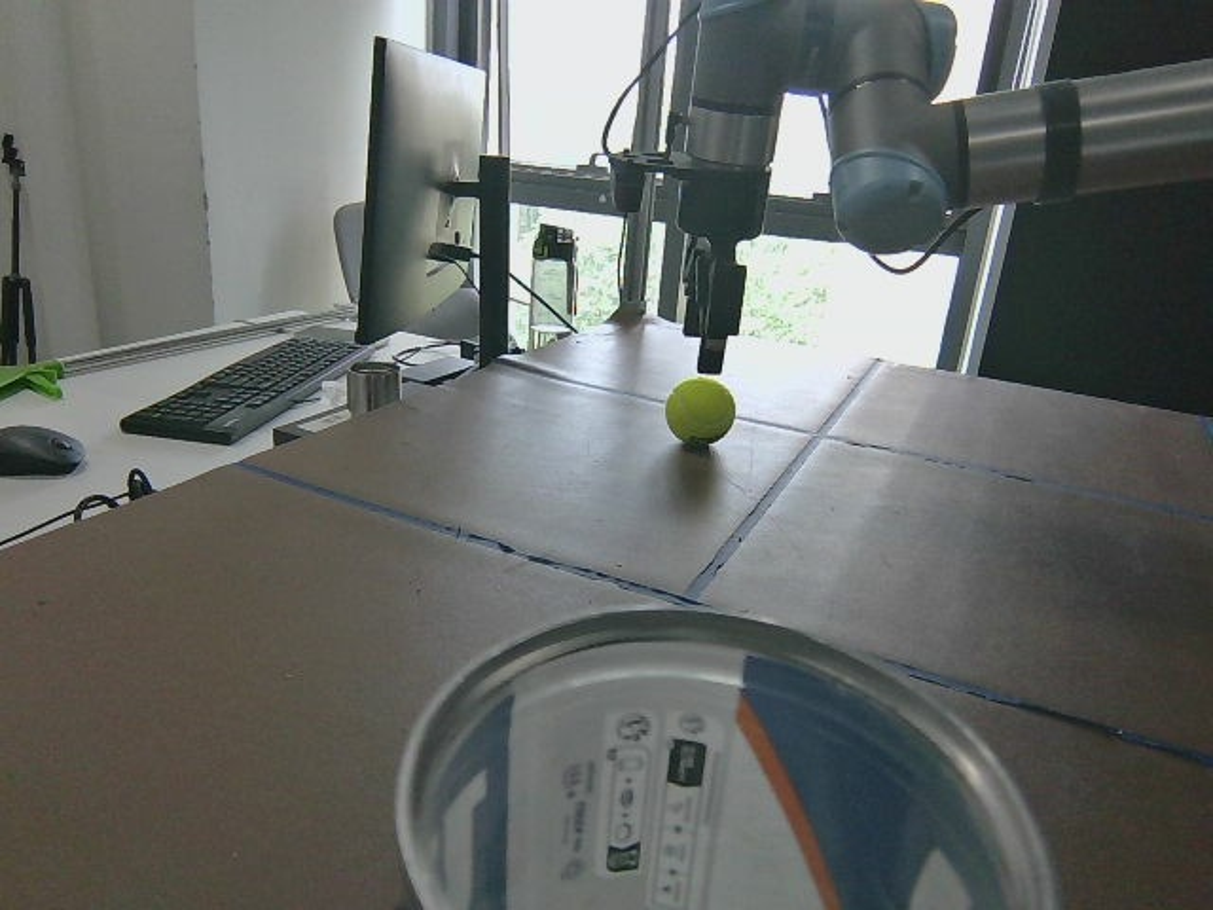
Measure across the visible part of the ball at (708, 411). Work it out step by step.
Actual size ≈ 6.5 cm
Edges: (666, 411), (734, 411)
Apparent size = 734 - 666 = 68 px
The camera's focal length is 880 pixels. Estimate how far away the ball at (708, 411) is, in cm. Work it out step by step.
Depth = focal length × actual size / apparent size = 880 × 6.5 / 68 = 84.1 cm
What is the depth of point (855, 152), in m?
0.609
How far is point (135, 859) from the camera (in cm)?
35.0
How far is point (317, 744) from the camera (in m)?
0.421
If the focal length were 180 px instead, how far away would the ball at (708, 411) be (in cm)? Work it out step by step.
Depth = focal length × actual size / apparent size = 180 × 6.5 / 68 = 17.2 cm
